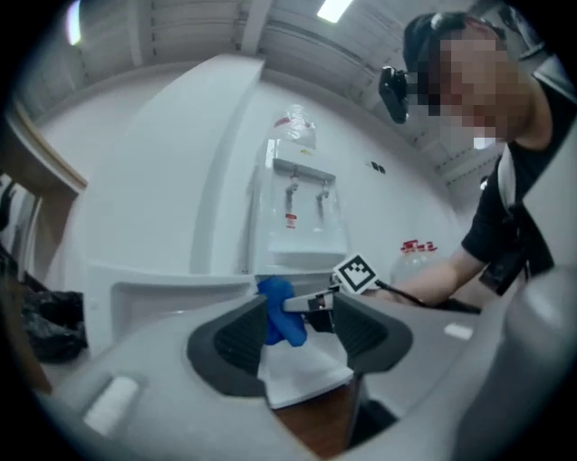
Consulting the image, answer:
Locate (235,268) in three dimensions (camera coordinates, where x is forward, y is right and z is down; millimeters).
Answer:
(526, -217, 155)

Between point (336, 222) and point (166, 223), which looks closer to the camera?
point (166, 223)

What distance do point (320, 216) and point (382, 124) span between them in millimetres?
2612

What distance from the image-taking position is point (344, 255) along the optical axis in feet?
1.206

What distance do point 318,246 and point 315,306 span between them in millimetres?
195

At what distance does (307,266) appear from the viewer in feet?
1.102

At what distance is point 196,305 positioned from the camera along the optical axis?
0.668ft

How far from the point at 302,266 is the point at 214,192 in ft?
1.744

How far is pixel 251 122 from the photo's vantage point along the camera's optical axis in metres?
0.790

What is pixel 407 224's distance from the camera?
1.034m

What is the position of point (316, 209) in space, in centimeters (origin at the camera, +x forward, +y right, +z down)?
(43.8, 9.2, -6.9)

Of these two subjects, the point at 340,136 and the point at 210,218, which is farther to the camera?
the point at 340,136

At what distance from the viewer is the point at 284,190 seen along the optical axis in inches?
16.41

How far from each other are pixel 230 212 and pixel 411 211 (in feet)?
5.465

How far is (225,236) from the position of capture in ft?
1.811

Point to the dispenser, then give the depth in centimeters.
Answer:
[302,206], 42.3 centimeters

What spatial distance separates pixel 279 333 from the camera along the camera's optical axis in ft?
0.805

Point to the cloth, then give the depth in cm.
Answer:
[279, 311], 25.1 cm

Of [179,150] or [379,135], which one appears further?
[379,135]
